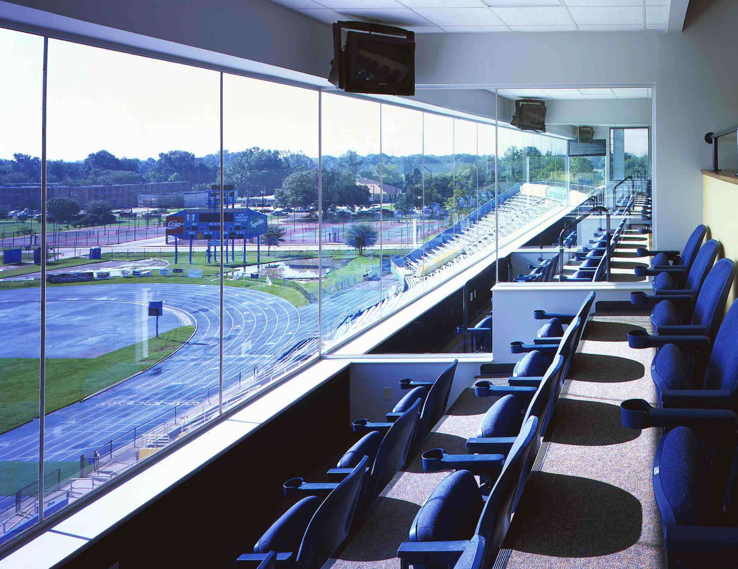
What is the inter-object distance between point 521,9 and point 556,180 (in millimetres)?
1511

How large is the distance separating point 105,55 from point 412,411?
95.1 inches

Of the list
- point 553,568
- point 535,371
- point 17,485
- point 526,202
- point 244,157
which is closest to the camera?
point 553,568

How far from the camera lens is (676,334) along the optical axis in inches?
121

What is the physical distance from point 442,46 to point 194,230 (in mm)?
2658

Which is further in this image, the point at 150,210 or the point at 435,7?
the point at 435,7

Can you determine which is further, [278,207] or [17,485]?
[278,207]

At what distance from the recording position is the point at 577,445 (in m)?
2.33

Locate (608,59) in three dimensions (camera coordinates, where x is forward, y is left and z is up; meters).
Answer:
(5.41, -1.89, 1.77)

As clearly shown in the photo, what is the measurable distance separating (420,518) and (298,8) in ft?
12.6

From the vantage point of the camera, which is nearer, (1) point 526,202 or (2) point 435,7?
(2) point 435,7

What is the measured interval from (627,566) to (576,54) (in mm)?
4707

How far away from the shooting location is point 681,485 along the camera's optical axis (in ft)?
5.12

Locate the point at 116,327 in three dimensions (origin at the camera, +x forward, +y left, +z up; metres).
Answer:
(3.49, 1.29, -0.22)

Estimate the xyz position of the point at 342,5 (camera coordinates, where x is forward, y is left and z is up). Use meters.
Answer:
(4.62, 0.18, 1.88)

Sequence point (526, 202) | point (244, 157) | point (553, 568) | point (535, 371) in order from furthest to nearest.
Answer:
1. point (526, 202)
2. point (244, 157)
3. point (535, 371)
4. point (553, 568)

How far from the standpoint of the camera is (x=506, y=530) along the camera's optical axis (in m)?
1.76

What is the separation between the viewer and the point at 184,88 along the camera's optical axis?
4.06m

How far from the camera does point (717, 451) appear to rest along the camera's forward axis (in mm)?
2139

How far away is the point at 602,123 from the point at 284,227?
272 cm

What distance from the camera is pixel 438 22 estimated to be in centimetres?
511

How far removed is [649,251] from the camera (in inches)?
211

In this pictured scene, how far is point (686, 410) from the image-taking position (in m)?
2.01
